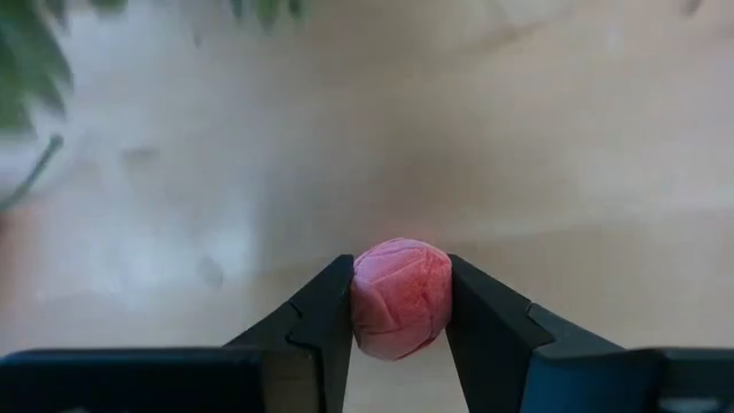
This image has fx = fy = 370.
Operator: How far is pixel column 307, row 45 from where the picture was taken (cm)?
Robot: It's about 10.9 cm away.
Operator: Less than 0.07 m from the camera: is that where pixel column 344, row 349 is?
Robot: no
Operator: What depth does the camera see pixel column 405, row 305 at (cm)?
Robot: 8.5 cm from the camera.
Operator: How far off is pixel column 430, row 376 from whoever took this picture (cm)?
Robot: Somewhere near 11.8 cm.
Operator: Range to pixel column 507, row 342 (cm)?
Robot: Somewhere near 6.6 cm.
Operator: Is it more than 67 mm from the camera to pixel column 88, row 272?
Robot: yes
